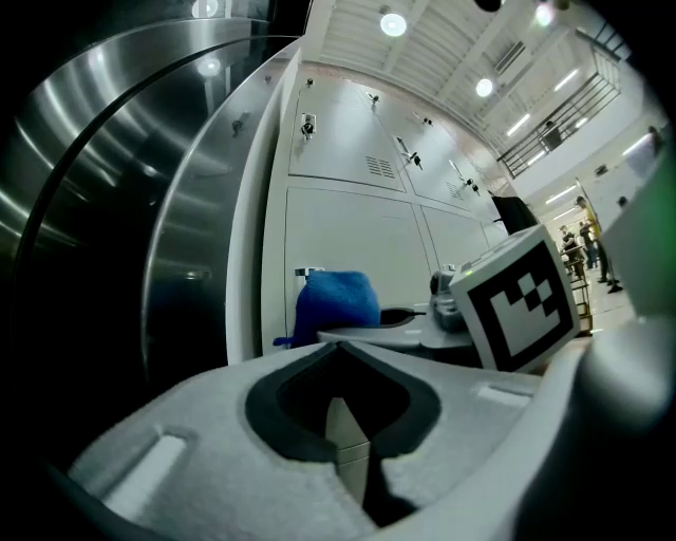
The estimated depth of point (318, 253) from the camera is 23 cm.
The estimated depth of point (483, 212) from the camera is 45 cm.
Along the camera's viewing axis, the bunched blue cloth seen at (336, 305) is 14 cm out.
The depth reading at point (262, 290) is 20 cm.
